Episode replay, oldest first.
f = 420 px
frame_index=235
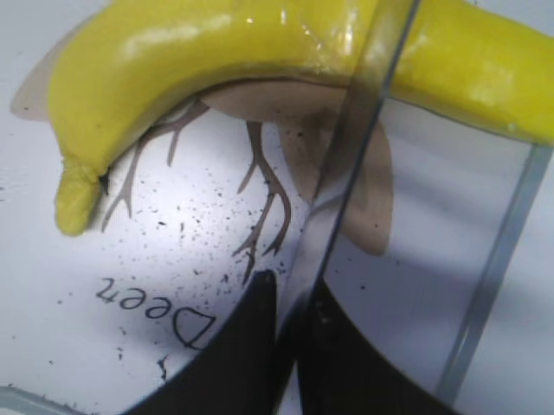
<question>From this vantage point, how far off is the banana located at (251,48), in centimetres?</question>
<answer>12 cm</answer>
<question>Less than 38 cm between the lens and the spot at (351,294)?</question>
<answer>Yes</answer>
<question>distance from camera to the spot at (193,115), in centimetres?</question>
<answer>15 cm</answer>
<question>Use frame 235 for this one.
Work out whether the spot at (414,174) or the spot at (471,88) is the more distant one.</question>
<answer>The spot at (414,174)</answer>
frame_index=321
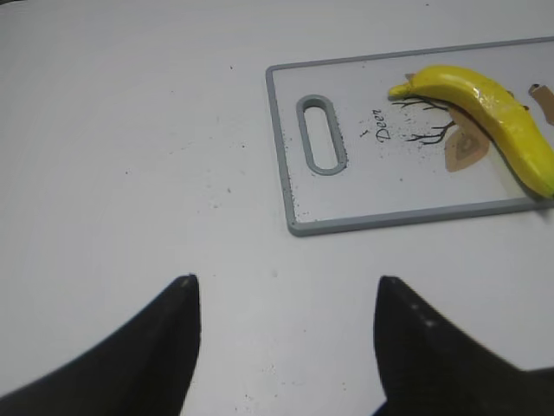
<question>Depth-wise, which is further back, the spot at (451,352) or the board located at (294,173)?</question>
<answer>The board located at (294,173)</answer>
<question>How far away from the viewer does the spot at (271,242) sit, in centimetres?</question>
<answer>37 cm</answer>
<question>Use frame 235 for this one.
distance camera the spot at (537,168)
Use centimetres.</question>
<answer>16 cm</answer>
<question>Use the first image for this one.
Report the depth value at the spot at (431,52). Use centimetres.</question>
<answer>12 cm</answer>
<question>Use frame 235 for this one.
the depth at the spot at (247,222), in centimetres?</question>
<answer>15 cm</answer>
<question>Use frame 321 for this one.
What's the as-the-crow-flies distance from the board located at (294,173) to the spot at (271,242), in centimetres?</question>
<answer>7 cm</answer>
